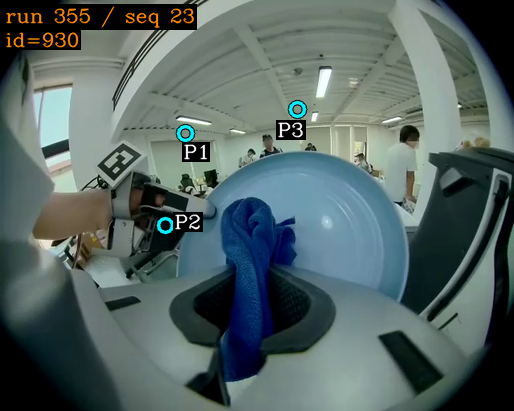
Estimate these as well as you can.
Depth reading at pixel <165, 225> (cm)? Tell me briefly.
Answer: Somewhere near 16 cm.
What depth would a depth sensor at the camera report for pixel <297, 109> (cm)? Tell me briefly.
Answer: The camera is 336 cm from pixel <297, 109>.
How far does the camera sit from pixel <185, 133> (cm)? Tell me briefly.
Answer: 408 cm, roughly.
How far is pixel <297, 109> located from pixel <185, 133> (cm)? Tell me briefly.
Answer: Estimated: 424 cm.
